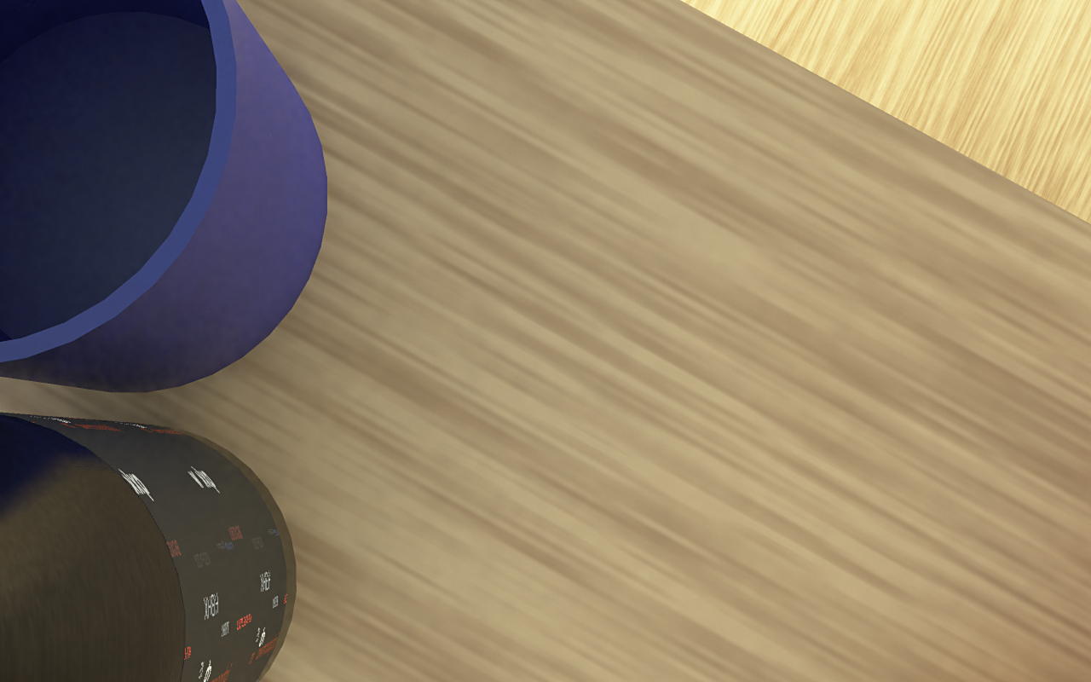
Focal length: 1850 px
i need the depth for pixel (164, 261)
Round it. It's 11 inches away.
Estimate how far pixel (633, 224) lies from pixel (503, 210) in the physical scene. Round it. Around 1 inch.
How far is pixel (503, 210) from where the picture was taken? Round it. Estimated at 15 inches.
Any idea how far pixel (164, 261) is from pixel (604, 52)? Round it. 6 inches
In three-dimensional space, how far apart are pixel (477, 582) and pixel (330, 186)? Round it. Estimated: 3 inches.
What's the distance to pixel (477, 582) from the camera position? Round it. Around 15 inches.
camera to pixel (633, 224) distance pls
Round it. The camera is 15 inches from pixel (633, 224).
